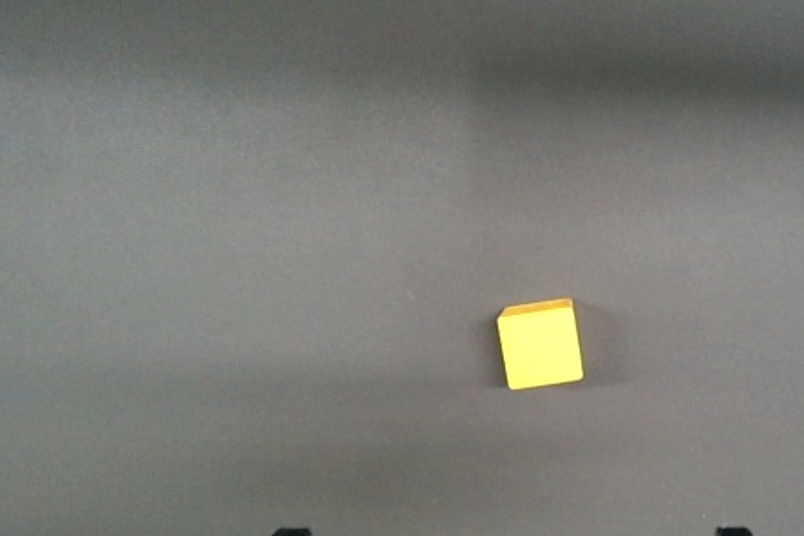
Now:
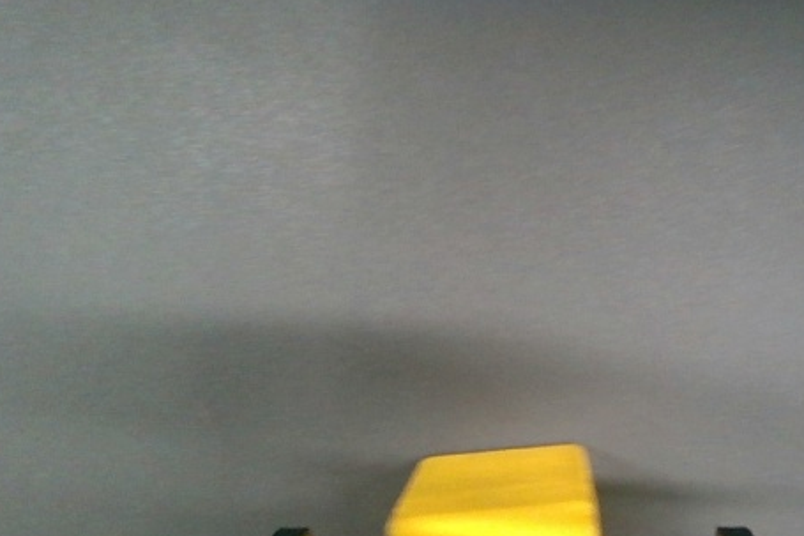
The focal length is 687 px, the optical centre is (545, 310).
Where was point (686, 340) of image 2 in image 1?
[608, 252]
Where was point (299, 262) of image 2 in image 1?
[445, 230]
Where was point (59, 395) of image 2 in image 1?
[350, 292]
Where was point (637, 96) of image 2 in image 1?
[579, 151]
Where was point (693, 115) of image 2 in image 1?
[604, 158]
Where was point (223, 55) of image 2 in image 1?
[410, 148]
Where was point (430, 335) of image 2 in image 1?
[500, 257]
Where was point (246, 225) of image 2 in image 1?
[423, 216]
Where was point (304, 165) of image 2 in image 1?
[445, 190]
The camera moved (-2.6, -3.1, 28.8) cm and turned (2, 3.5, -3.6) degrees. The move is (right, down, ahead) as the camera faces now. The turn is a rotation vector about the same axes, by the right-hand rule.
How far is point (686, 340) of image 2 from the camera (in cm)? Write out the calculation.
In image 1: (608, 252)
Lens distortion: small
With the camera's turn undone = (608, 252) rotated by (-2, -3.5, 3.6) degrees = (569, 279)
Parallax in x = 569 - 686 = -117 px
Pixels from centre = 569 - 545 = 24 px
Depth = (focal length * move right - pixels from centre * move ahead) / parallax = (687 * (-2.6) - 24 * 28.8) / (-117) = (-1786.2 - 691.2) / (-117) = -2477.4 / (-117) = 21.2 cm
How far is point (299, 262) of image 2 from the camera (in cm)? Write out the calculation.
In image 1: (445, 230)
Lens distortion: small
With the camera's turn undone = (445, 230) rotated by (-2, -3.5, 3.6) degrees = (407, 246)
Parallax in x = 407 - 299 = 108 px
Pixels from centre = 407 - 545 = -138 px
Depth = (focal length * move right - pixels from centre * move ahead) / parallax = (687 * (-2.6) - (-138) * 28.8) / 108 = (-1786.2 - (-3974.4)) / 108 = 2188.2 / 108 = 20.3 cm
